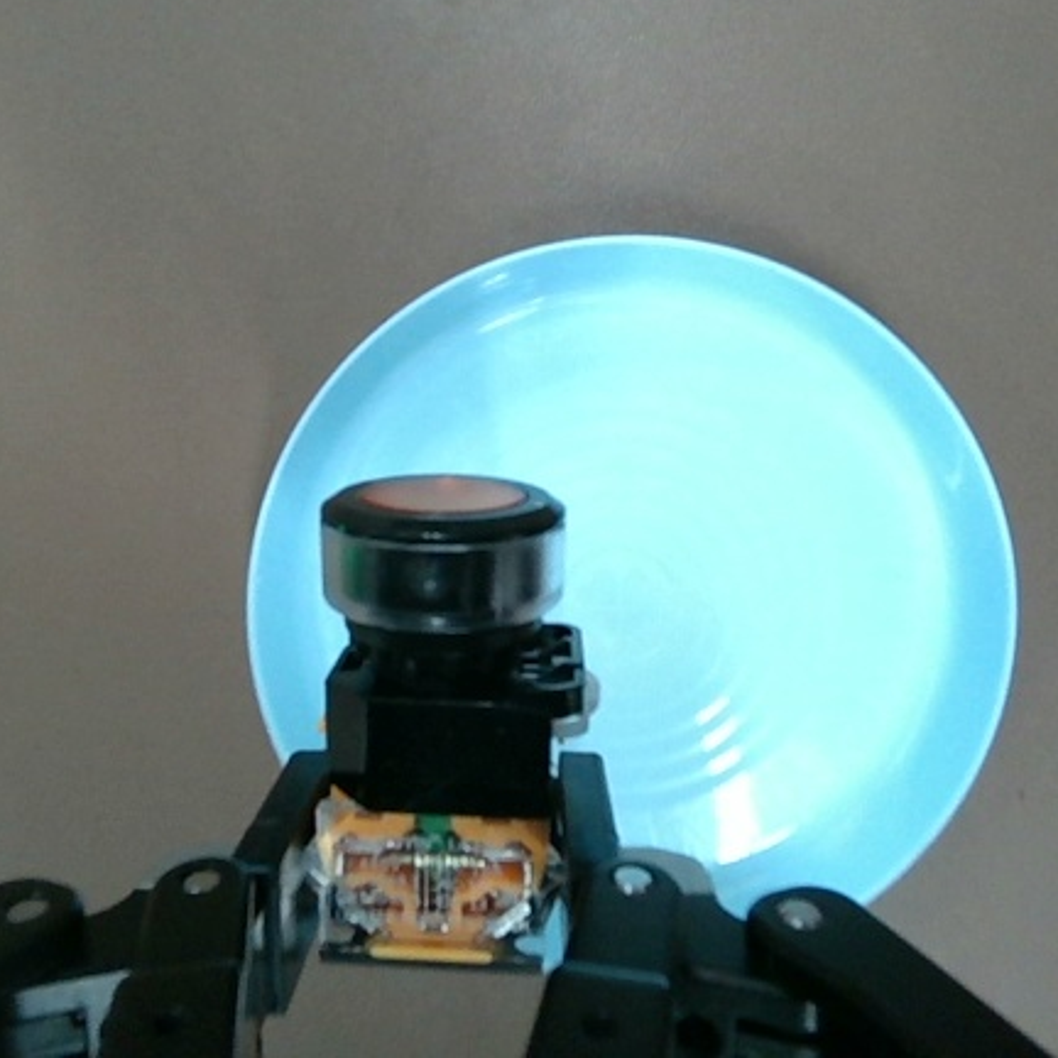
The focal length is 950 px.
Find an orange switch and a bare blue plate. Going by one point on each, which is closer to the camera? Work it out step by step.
Orange switch: at (444, 593), depth ≈ 12.8 cm
Bare blue plate: at (765, 544), depth ≈ 24.1 cm
Compare the depths: 12.8 < 24.1
Closer: orange switch
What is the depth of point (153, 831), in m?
0.267
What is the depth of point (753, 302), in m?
0.227
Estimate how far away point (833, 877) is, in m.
0.241
